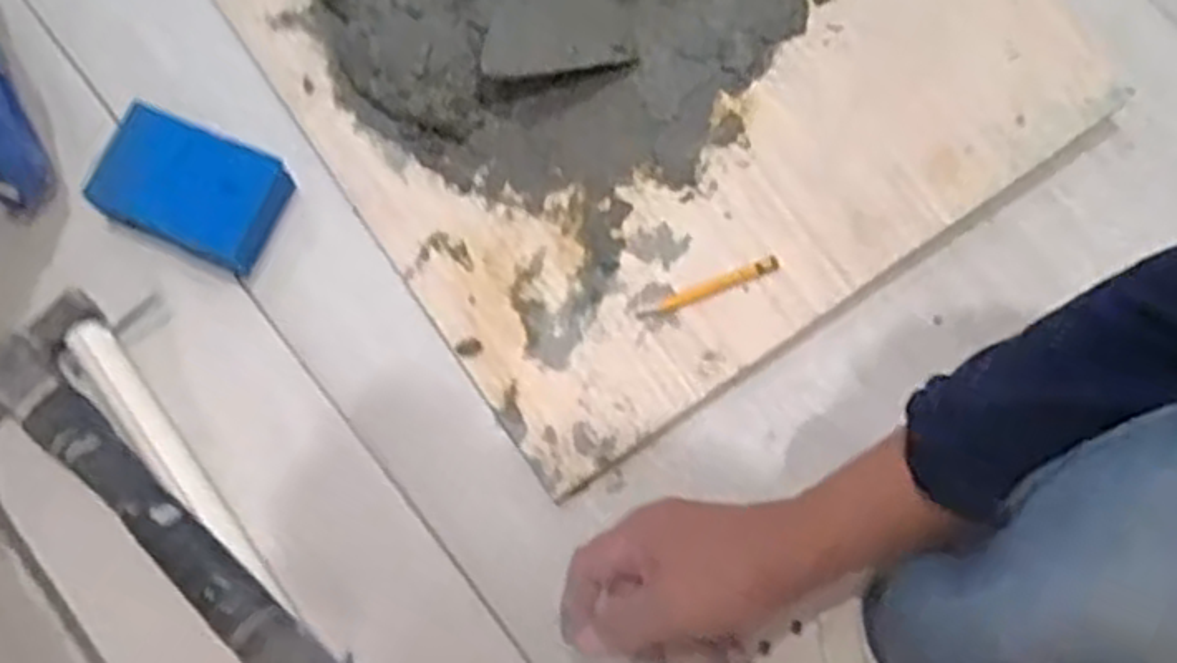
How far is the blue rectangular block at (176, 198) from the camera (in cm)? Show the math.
Opposite edges: (105, 147), (276, 222)
Real size across the view ≈ 11.9 cm
Apparent size = √((276 - 105)² + (222 - 147)²) = 187 px
Focal length ≈ 1030 px
Distance from the camera = focal length · real size / apparent size = 1030 · 11.9 / 187 = 65.5 cm
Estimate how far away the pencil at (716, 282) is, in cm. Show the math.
Opposite edges: (638, 316), (778, 261)
Real size across the view ≈ 9.2 cm
Apparent size = √((778 - 638)² + (316 - 261)²) = 150 px
Distance from the camera = focal length · real size / apparent size = 1030 · 9.2 / 150 = 63.2 cm
